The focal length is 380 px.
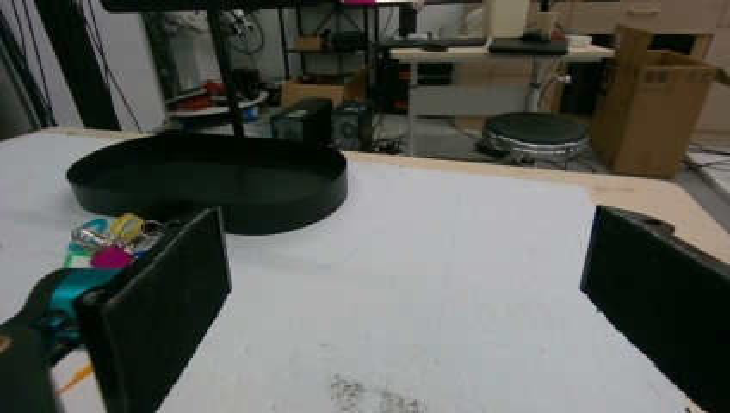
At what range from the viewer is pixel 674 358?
2.75 inches

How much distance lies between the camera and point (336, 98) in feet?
8.64

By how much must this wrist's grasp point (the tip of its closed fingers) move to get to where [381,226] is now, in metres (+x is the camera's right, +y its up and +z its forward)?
(0.006, -0.011, 0.218)

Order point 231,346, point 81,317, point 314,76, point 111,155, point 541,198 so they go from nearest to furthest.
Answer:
point 81,317 < point 231,346 < point 541,198 < point 111,155 < point 314,76

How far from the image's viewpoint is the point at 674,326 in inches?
2.74

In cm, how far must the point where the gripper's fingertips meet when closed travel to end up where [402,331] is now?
13.4

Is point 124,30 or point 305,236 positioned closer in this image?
point 305,236

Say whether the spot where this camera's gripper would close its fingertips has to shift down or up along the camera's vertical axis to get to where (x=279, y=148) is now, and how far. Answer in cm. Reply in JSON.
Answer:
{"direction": "up", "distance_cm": 7.5}

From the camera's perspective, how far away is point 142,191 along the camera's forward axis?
1.302 ft

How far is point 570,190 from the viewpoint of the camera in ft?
1.26

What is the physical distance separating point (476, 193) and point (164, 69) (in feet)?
10.07

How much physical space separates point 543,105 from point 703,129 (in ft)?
2.73

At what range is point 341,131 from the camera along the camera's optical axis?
6.136 ft

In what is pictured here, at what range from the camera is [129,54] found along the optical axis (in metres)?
2.28

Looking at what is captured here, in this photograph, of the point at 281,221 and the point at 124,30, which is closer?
the point at 281,221

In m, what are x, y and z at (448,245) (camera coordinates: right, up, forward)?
(0.068, -0.032, 0.304)

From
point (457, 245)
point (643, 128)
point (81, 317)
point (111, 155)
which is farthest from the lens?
point (643, 128)

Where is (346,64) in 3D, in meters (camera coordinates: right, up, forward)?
(-0.155, 1.229, 3.246)

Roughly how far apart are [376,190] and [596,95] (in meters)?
2.52

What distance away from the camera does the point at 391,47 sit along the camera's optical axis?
1.51 metres

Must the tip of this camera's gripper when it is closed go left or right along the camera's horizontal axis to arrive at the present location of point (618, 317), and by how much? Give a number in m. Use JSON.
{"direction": "right", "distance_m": 0.048}

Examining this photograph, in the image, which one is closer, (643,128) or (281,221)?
(281,221)

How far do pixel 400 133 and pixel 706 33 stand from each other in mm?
1750

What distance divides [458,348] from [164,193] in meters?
0.33

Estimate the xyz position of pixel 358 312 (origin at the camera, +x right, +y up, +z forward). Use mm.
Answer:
(-4, -68, 241)

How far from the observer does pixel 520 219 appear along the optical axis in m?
0.34

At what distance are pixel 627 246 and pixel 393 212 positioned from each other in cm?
27.2
